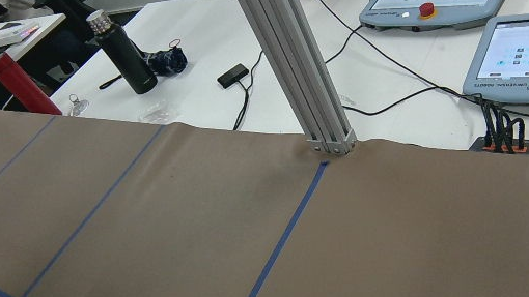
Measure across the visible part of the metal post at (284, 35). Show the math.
True size ≈ 6.4 cm
Edge pixels: (262, 46), (308, 24)
Apparent size = √((308 − 262)² + (46 − 24)²) = 51 px
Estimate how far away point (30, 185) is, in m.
0.99
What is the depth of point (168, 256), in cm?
69.3
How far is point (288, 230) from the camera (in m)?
0.64
